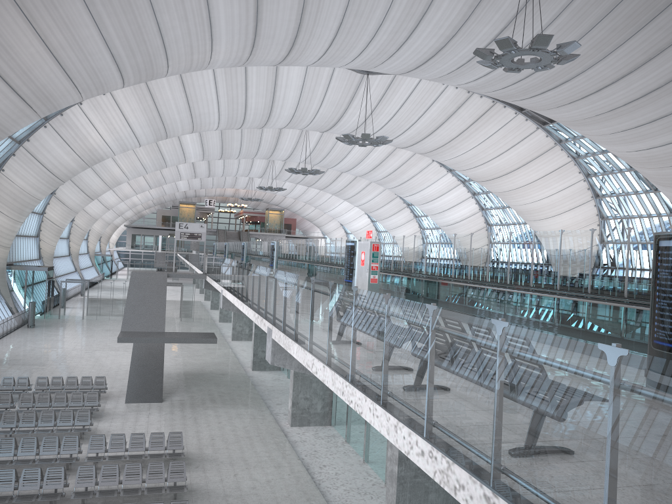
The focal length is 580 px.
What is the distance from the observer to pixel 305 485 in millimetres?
15978

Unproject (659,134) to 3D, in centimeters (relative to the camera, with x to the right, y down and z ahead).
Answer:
(1884, -685, 3385)

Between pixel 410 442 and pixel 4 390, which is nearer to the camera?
pixel 410 442

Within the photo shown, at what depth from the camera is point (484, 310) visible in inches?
500

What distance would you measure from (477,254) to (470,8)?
15.4 metres

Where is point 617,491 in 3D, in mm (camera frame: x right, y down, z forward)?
(1282, 1094, 2653)

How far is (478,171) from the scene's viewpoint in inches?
2063

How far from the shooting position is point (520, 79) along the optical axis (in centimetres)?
3213

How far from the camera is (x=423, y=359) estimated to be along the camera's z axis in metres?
4.67

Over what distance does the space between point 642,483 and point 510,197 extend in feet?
178

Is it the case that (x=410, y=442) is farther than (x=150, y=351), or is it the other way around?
(x=150, y=351)

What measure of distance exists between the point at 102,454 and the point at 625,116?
31.8 meters

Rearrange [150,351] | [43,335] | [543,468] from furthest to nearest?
[43,335]
[150,351]
[543,468]

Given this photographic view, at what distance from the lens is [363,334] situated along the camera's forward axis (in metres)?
6.07

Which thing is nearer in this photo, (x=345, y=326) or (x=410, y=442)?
(x=410, y=442)

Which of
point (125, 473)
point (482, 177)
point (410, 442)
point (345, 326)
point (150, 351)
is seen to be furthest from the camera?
point (482, 177)

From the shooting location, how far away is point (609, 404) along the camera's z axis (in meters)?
2.73

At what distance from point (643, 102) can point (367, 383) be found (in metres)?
32.4

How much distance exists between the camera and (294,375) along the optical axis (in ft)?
70.6

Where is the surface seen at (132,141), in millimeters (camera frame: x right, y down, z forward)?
(-15135, -8213, 43227)

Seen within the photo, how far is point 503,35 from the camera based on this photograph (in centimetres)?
2827

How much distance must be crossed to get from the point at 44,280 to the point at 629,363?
49.7m

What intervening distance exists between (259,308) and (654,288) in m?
7.96
